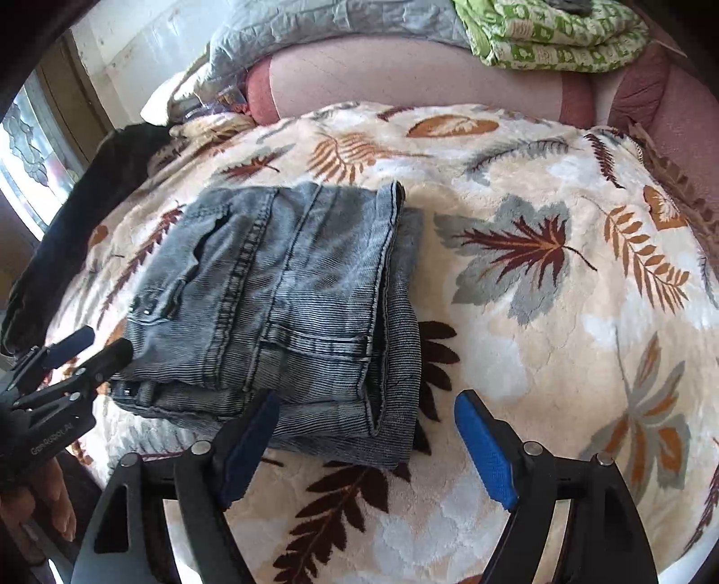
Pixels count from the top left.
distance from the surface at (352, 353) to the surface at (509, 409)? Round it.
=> roughly 10 centimetres
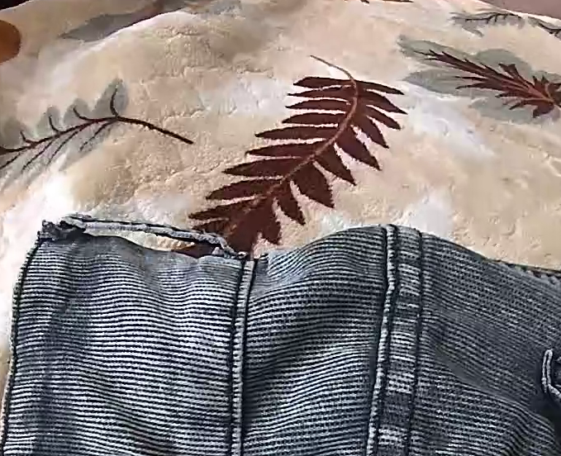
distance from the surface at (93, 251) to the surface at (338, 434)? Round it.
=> roughly 8 centimetres
